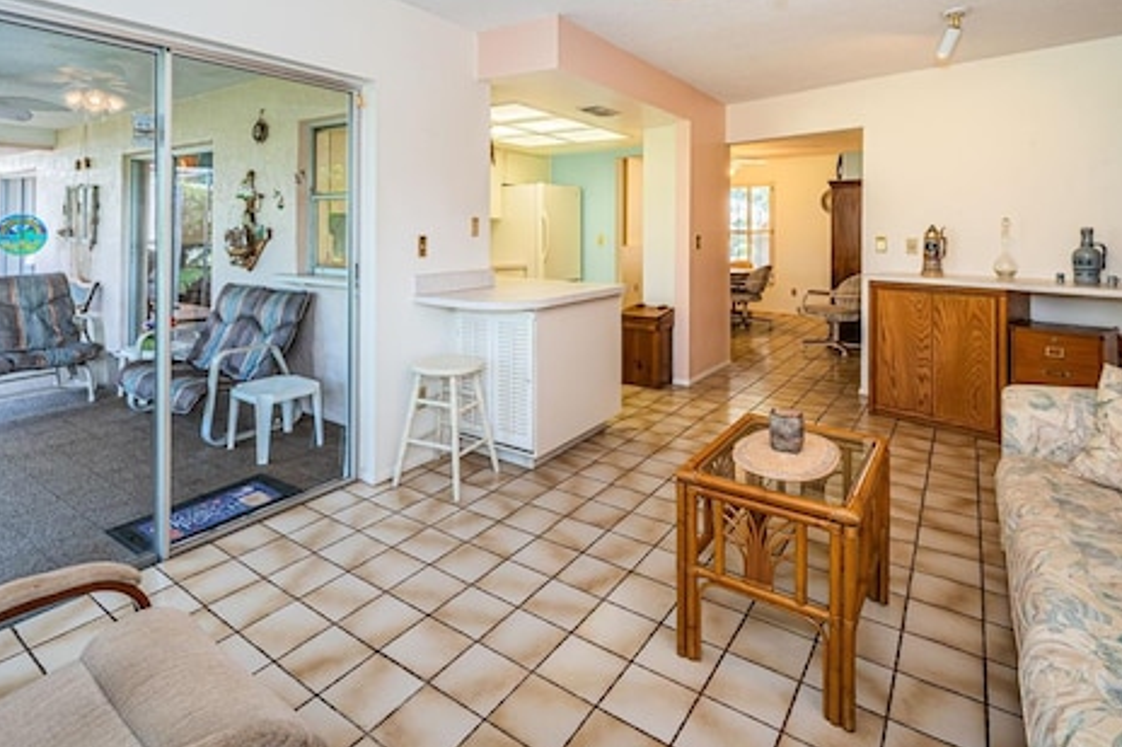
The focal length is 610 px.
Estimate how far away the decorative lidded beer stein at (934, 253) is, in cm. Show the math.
Opposite edges: (936, 225), (931, 276)
Physical span ≈ 38.1 cm
Apparent span = √((936 − 931)² + (276 − 225)²) = 51 px
Distance from the camera = focal length × physical span ÷ apparent span = 610 × 38.1 ÷ 51 = 455.7 cm
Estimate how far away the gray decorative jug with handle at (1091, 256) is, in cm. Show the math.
Opposite edges: (1089, 226), (1086, 286)
Physical span ≈ 37.7 cm
Apparent span = √((1089 − 1086)² + (286 − 226)²) = 60 px
Distance from the camera = focal length × physical span ÷ apparent span = 610 × 37.7 ÷ 60 = 383.3 cm
